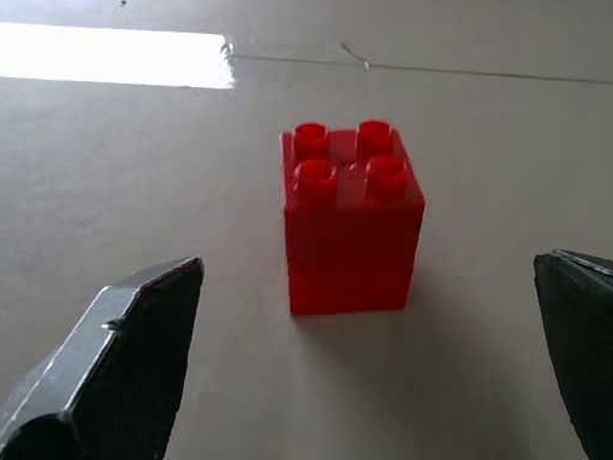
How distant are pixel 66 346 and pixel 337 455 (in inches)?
2.53

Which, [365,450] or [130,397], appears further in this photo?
[365,450]

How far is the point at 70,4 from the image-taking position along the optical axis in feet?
0.889

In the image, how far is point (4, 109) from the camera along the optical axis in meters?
0.195

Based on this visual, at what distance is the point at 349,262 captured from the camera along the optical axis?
0.119 m

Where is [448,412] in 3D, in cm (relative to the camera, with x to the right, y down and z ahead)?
(3.3, 4.2, 11.1)

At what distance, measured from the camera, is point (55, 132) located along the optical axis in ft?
0.609

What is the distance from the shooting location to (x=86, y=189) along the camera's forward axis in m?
0.165

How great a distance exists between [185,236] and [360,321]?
6.0 cm

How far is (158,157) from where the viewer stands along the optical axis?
0.178 meters

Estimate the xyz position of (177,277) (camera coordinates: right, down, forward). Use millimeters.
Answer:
(-23, 9, 88)

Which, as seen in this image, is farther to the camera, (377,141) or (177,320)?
(377,141)

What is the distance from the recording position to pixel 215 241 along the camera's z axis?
0.151 m

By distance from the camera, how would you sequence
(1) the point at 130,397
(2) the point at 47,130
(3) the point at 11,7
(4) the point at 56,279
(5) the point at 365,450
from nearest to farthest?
(1) the point at 130,397
(5) the point at 365,450
(4) the point at 56,279
(2) the point at 47,130
(3) the point at 11,7

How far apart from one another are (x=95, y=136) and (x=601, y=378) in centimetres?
18.0

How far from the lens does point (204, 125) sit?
195 millimetres

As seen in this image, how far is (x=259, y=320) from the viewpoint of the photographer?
0.131 metres

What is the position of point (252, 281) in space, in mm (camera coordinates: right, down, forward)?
(-16, 15, 140)

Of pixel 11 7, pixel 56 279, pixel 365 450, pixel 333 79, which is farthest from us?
pixel 11 7

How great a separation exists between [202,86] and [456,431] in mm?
173

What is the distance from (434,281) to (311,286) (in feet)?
0.127

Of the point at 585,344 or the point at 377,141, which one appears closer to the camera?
the point at 585,344
